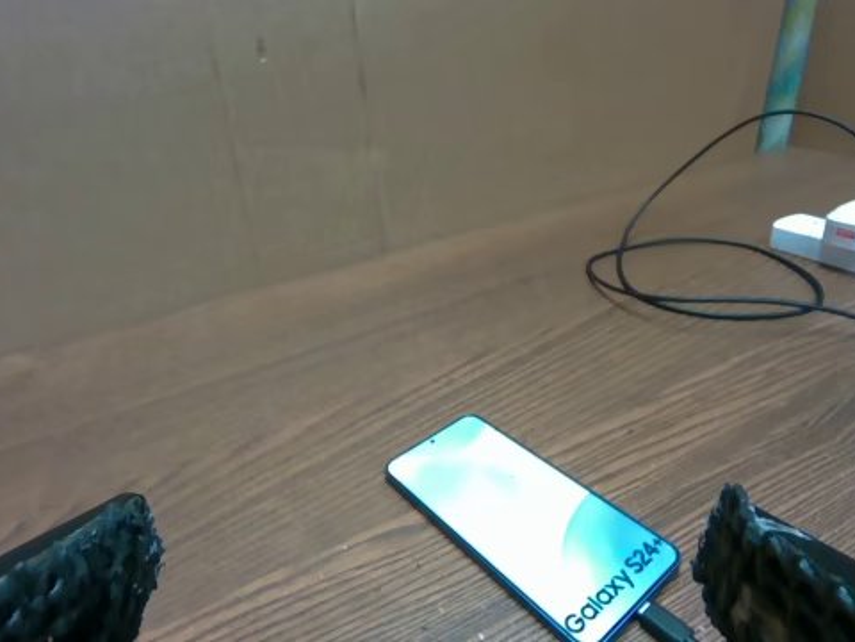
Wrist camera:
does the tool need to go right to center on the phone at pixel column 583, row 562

Yes

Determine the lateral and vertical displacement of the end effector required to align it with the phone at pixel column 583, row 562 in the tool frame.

Move the gripper 7 centimeters to the right and 15 centimeters down.

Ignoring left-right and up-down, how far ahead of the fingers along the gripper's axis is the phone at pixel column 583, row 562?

Close to 13 centimeters.

